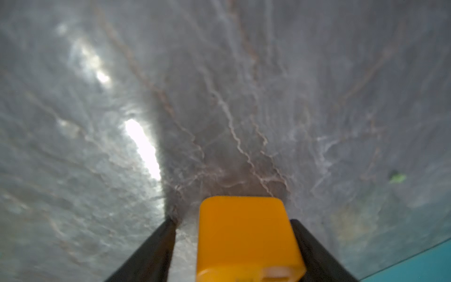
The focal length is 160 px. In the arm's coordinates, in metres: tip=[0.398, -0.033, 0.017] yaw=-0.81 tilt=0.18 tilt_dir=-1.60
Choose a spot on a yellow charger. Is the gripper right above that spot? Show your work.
Yellow charger: at (248, 249)
Going straight down, the gripper lands at: (225, 219)
Gap right in the image ≈ 0.006 m
Gap up in the image ≈ 0.022 m (measured in the arm's xy plane; from this camera angle, the point appears below the landing spot)
Image right, in the arm's axes = (cos(yaw), sin(yaw)) = (cos(-0.81), sin(-0.81)) = (0.689, -0.724)
Image up, in the arm's axes = (-sin(yaw), cos(yaw)) = (0.724, 0.689)
Move = gap right × image right + gap up × image up = 0.006 × (0.689, -0.724) + 0.022 × (0.724, 0.689) = (0.020, 0.011) m
Target = tip + move = (0.398, -0.033) + (0.020, 0.011) = (0.418, -0.022) m
Distance to move = √(0.020² + 0.011²) = 0.023 m
Lined up (within 0.02 m)? 0.023 ≥ 0.02, so no
